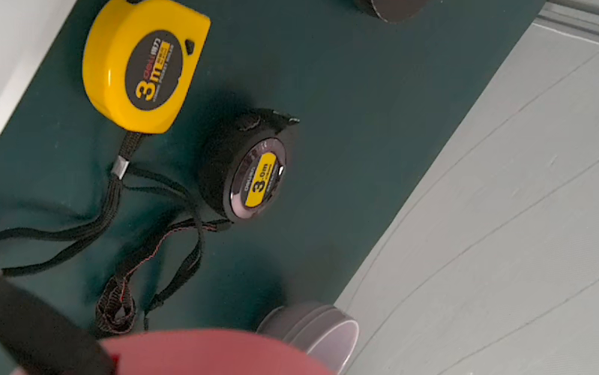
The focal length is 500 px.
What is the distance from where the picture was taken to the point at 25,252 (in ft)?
0.769

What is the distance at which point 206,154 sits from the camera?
0.299 m

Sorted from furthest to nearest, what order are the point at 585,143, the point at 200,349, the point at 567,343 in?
the point at 585,143 > the point at 567,343 > the point at 200,349

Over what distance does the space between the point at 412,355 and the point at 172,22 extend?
0.477m

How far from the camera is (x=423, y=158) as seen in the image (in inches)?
22.42

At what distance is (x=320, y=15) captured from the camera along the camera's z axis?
0.335 meters

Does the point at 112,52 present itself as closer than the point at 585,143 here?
Yes

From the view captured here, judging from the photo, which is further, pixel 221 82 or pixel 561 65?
pixel 561 65

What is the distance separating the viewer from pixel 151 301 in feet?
1.065

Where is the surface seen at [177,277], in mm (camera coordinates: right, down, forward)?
(-85, 57, 332)

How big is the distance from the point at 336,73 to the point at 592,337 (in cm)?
38.5

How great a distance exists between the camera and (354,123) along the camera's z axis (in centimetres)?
42.2

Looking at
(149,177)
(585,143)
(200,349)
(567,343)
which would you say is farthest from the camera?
(585,143)

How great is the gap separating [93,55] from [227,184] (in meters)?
0.100

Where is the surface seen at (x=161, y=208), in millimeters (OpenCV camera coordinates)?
(-85, 12, 297)

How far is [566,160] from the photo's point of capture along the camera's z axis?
0.619 metres

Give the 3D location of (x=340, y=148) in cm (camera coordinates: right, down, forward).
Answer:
(2.8, -2.6, 42.2)

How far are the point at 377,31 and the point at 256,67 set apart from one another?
11.6 cm

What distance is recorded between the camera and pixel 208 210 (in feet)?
1.083

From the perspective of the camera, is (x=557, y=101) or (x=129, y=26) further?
(x=557, y=101)

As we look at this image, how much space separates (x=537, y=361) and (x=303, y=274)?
0.878 feet

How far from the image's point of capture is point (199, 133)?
0.295m

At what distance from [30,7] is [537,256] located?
0.567 m
